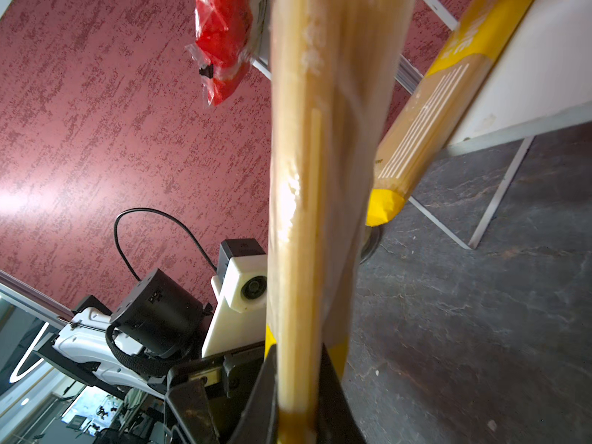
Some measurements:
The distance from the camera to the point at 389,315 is thirty-eight centimetres.
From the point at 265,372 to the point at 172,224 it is sixty-six centimetres.
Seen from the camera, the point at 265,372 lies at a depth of eight centimetres.
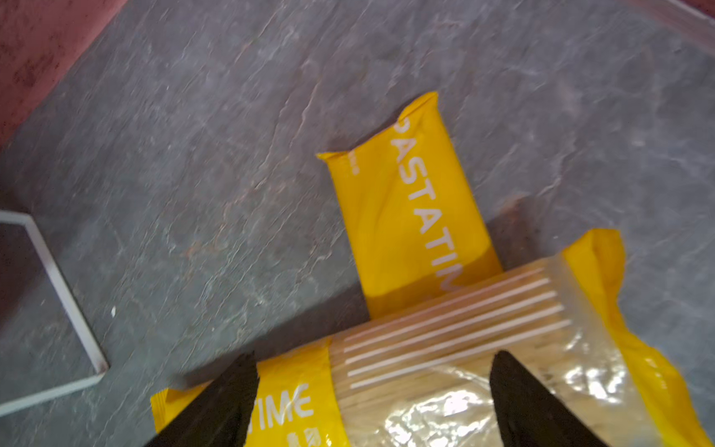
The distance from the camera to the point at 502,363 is nine centimetres.
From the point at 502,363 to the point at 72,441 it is thirty-six centimetres.
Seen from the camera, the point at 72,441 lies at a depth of twenty-six centimetres.
